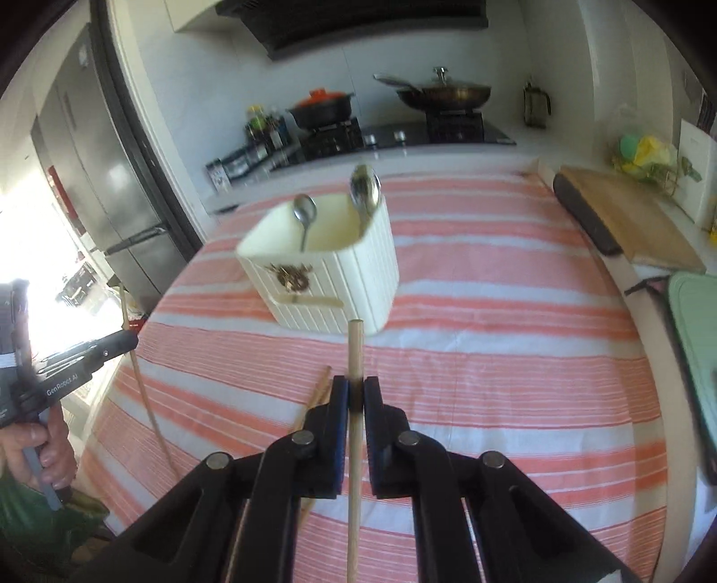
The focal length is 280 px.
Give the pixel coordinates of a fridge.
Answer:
[103,180]

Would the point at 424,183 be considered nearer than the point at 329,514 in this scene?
No

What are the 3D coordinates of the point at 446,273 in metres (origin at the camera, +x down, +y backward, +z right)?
(-0.050, -0.359, 0.126)

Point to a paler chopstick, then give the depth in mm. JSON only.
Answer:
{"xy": [355, 350], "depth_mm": 132}

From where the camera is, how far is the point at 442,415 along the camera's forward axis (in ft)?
0.787

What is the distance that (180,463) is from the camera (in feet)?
0.829

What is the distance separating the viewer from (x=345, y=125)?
0.803 metres

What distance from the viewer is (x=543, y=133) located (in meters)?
0.644

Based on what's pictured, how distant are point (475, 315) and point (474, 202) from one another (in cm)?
29.1

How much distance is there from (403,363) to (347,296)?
9.4cm

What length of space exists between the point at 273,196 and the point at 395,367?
662mm

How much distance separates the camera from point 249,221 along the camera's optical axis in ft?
2.154

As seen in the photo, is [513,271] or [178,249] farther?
[178,249]

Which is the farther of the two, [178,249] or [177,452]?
[178,249]

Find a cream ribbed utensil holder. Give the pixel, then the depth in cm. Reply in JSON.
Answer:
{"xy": [332, 278], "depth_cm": 26.5}

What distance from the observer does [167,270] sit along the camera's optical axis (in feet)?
3.409

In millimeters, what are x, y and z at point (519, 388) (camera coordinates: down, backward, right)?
(78, -232, 166)

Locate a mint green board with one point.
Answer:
(695,359)

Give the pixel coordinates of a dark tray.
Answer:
[586, 215]

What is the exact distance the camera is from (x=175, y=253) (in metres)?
0.932

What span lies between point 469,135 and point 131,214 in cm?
128.2

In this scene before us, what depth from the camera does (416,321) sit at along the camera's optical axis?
320 mm
